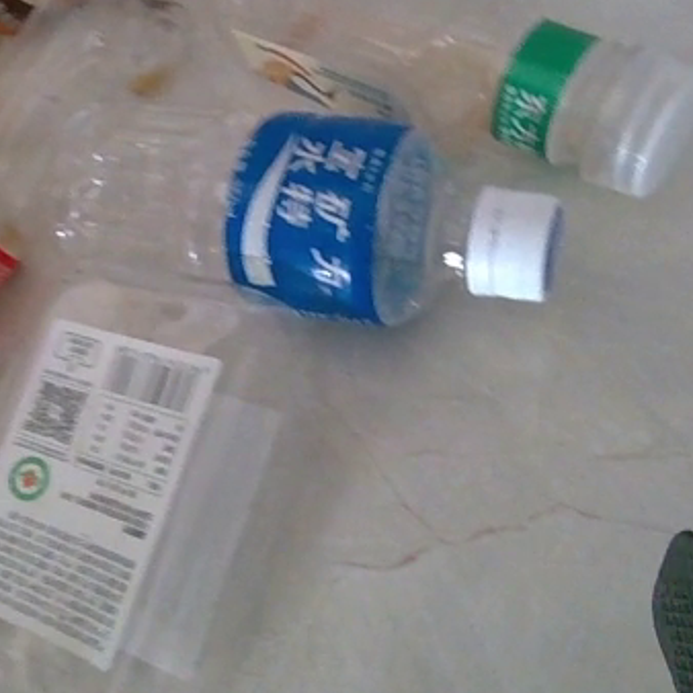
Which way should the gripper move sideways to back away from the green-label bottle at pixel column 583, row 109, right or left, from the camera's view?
Left.
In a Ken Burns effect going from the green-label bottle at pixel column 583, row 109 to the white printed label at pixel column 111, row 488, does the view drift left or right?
Left.
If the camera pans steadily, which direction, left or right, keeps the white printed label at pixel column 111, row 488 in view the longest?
Left.
